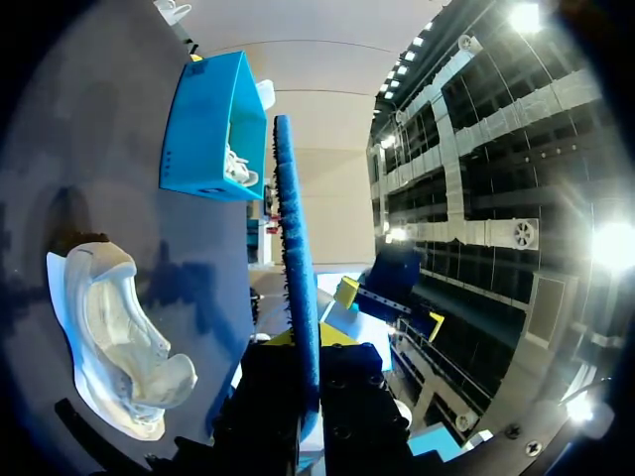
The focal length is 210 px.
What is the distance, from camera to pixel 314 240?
245.7 cm

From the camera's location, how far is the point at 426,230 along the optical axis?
562.7cm

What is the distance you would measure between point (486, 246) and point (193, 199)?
531.4 cm

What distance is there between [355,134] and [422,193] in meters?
4.290

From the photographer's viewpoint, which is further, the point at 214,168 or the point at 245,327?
the point at 245,327

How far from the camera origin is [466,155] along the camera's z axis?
3737 mm

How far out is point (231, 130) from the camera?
630 mm

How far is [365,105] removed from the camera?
2.075 m

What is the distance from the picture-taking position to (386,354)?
5.374 feet

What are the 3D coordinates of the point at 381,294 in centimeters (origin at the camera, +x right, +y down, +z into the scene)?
(9.0, 7.0, 27.1)

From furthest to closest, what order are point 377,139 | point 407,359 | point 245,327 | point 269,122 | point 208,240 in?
point 377,139 → point 407,359 → point 269,122 → point 245,327 → point 208,240

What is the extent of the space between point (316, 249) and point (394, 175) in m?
5.744

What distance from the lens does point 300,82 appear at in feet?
5.907

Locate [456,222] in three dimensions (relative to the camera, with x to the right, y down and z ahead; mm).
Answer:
(3565, -517, 4403)

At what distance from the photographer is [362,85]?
1.784 meters

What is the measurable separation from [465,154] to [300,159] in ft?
13.490

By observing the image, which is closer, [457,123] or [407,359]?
[457,123]

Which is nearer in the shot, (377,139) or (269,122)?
(269,122)

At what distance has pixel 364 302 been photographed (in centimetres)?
27.1

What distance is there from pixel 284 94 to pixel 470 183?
4552mm

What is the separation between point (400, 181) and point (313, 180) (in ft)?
16.750

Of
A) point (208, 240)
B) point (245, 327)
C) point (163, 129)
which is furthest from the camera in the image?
point (245, 327)

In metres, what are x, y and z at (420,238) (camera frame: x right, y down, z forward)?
(3.238, -0.144, 5.914)
